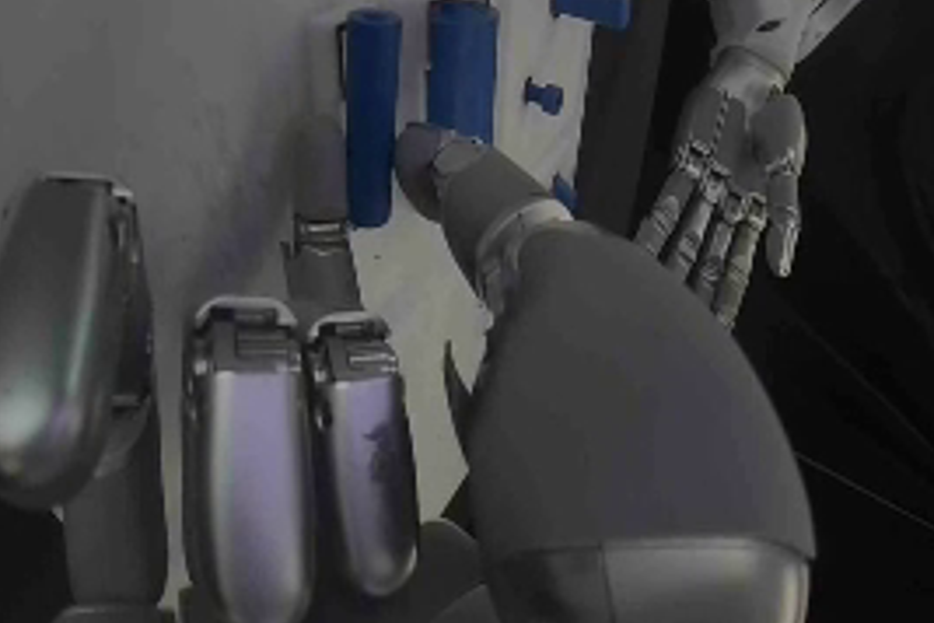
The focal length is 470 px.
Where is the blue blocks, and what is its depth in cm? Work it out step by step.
Position in the image: (460, 64)
Edge pixels: (428, 64), (494, 64)
Apparent size = 494 - 428 = 66 px
Physical size ~ 2.5 cm
Distance = focal length * physical size / apparent size = 470 * 2.5 / 66 = 17.8 cm
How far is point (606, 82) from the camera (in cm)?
43.3
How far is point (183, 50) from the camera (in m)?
0.111
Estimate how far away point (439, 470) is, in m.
0.331
